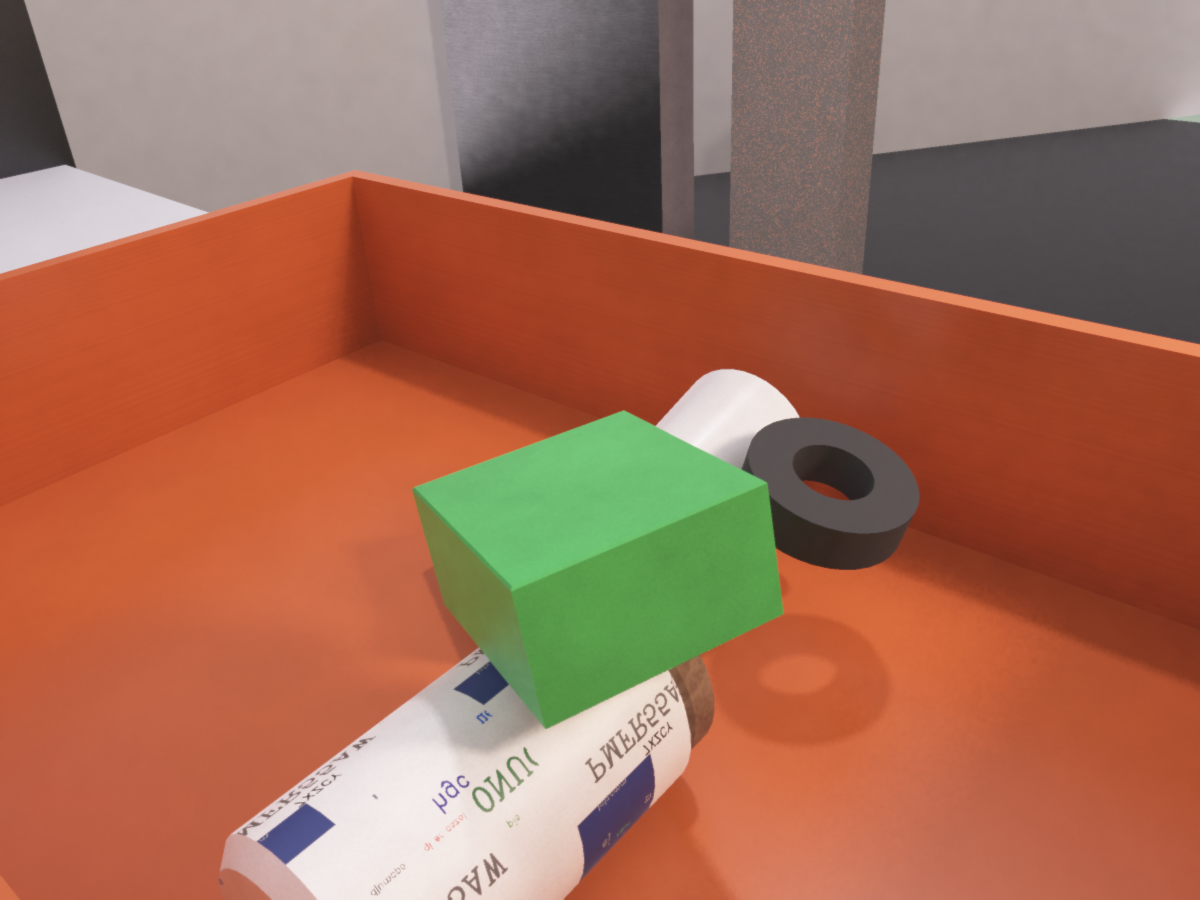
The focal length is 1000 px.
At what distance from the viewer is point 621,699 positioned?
0.304 metres

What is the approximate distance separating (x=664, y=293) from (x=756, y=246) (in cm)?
232.9

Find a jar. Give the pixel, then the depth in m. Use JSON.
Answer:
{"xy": [472, 795], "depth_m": 0.269}

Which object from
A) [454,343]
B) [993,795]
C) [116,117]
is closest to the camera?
[993,795]

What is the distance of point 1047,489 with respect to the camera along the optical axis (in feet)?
1.412

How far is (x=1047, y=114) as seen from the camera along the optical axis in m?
3.943

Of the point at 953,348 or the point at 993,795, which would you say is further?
the point at 953,348

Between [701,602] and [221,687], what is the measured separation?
0.757 feet

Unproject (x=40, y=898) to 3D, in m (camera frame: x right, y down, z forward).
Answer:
(-0.184, 0.148, 0.330)

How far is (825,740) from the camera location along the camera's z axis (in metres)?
0.371

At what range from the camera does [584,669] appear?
0.273 metres

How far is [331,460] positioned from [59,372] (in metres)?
0.153

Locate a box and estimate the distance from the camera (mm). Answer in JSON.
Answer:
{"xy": [600, 559], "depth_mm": 265}

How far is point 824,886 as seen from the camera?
0.319 meters

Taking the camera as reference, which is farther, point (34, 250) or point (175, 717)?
point (34, 250)

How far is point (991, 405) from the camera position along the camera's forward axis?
0.431 meters

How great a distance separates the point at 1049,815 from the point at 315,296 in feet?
1.708

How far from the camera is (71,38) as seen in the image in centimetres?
300.1

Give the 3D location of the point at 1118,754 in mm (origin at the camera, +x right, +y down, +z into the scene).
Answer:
(186, 109, 359)
